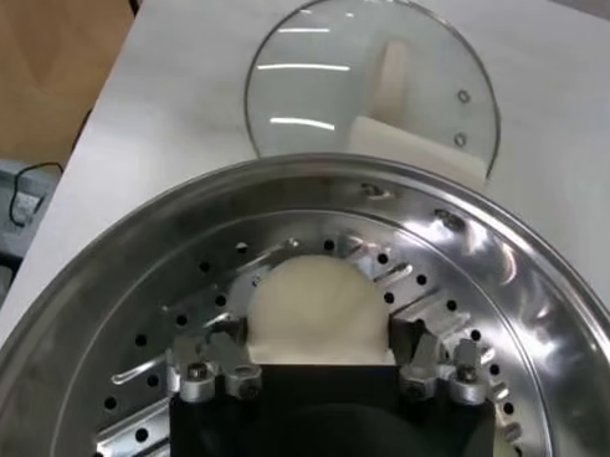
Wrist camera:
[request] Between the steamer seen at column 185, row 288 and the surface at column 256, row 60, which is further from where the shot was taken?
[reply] The surface at column 256, row 60
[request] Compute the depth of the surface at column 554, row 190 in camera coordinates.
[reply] About 45 centimetres
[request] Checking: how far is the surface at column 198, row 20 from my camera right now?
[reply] About 45 centimetres
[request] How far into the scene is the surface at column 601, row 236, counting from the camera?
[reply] About 44 centimetres
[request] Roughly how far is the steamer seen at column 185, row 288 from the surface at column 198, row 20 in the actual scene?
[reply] About 34 centimetres
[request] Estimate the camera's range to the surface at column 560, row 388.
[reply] About 22 centimetres
